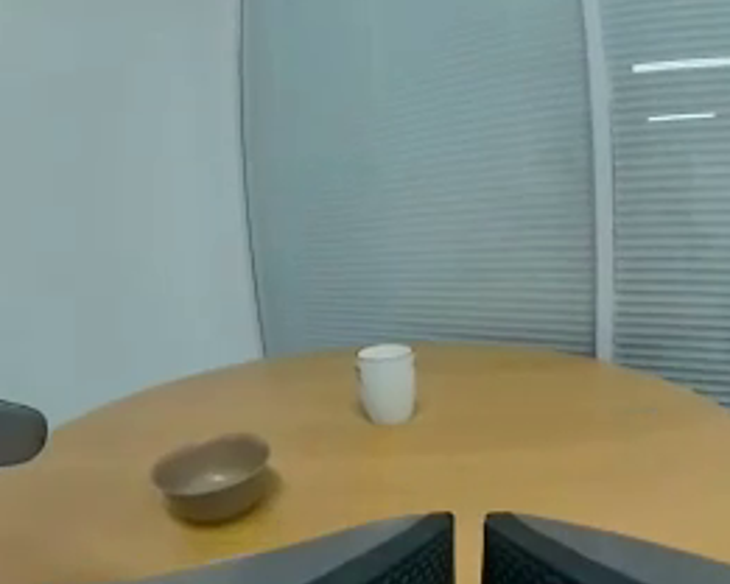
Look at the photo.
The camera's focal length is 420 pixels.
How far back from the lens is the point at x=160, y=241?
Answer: 1.090 m
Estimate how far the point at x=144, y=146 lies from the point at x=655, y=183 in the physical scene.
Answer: 1.164 m
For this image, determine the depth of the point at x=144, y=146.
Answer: 1.039 m
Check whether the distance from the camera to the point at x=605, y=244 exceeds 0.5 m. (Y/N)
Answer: Y
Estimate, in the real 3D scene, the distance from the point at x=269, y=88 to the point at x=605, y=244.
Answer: 0.992 m
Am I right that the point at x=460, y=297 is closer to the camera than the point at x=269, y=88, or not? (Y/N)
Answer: Y
